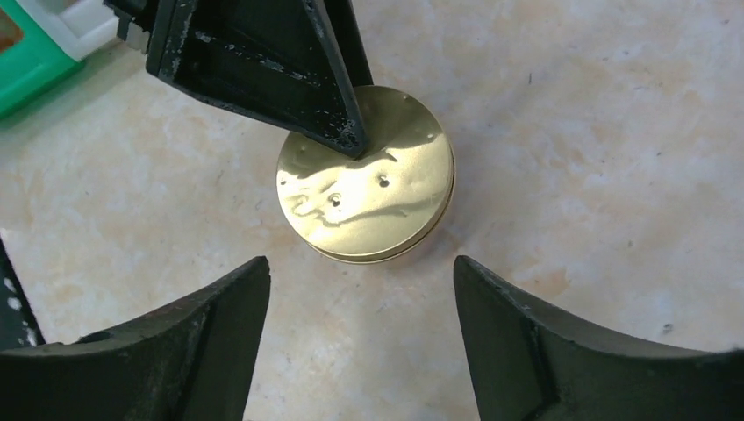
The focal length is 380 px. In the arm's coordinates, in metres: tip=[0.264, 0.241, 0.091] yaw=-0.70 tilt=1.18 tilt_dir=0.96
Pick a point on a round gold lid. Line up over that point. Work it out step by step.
Round gold lid: pixel (362, 205)
Spot straight below the gripper: (393, 287)
Gap right in the image ~ -0.003 m
Gap up in the image ~ 0.028 m
Image right, in the arm's axes = (cos(yaw), sin(yaw)) = (cos(-0.70), sin(-0.70)) = (0.765, -0.644)
Image up, in the arm's axes = (-sin(yaw), cos(yaw)) = (0.644, 0.765)
Move = gap right * image right + gap up * image up = -0.003 * (0.765, -0.644) + 0.028 * (0.644, 0.765) = (0.016, 0.023) m
New position = tip + move = (0.264, 0.241) + (0.016, 0.023) = (0.280, 0.264) m
Distance to move = sqrt(0.016**2 + 0.023**2) = 0.028 m
Already lined up (within 0.02 m)? 0.028 >= 0.02, so no
